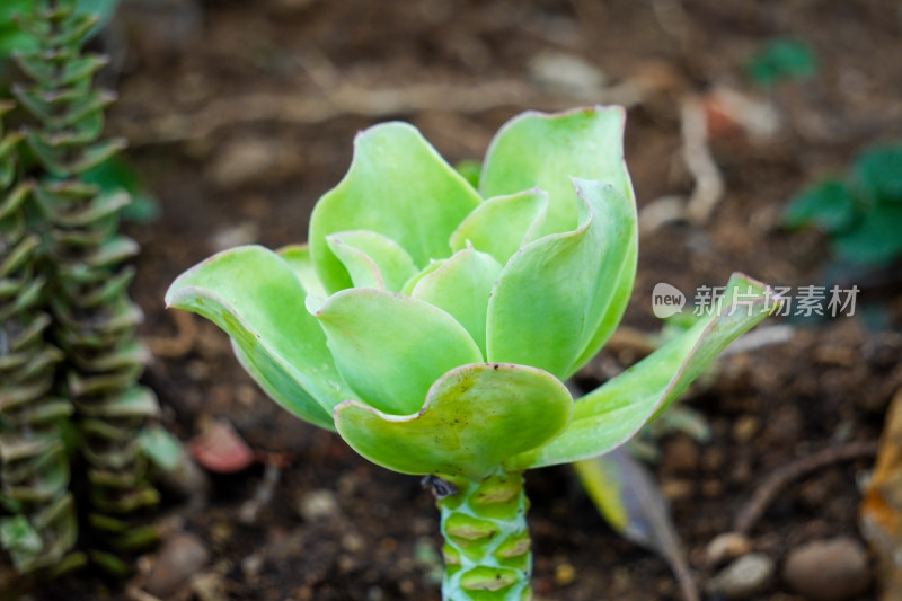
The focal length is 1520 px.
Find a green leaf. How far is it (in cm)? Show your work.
Location: (652, 380)
Endpoints: (507, 468), (771, 290)
Size in pixels = sqrt((771 - 507)^2 + (468 - 290)^2) = 318 px
Actual size: about 7.0 cm
Depth = focal length * actual size / size in pixels = 1520 * 7.0 / 318 = 33.5 cm
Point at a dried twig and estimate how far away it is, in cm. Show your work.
Location: (352, 105)
Endpoints: (117, 123), (631, 87)
Size in pixels = sqrt((631 - 117)^2 + (123 - 87)^2) = 515 px
Actual size: about 22.6 cm
Depth = focal length * actual size / size in pixels = 1520 * 22.6 / 515 = 66.7 cm
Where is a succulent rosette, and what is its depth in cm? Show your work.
Location: (465, 319)
Endpoints: (171, 306), (771, 306)
Size in pixels = 771 - 171 = 600 px
Actual size: about 13.2 cm
Depth = focal length * actual size / size in pixels = 1520 * 13.2 / 600 = 33.4 cm
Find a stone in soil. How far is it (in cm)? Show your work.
Location: (828, 569)
Endpoints: (783, 571), (869, 568)
Size in pixels = sqrt((869 - 783)^2 + (571 - 568)^2) = 86 px
Actual size: about 2.5 cm
Depth = focal length * actual size / size in pixels = 1520 * 2.5 / 86 = 44.2 cm
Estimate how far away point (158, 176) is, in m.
0.627
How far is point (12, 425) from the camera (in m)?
0.400
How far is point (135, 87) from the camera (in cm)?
67.1
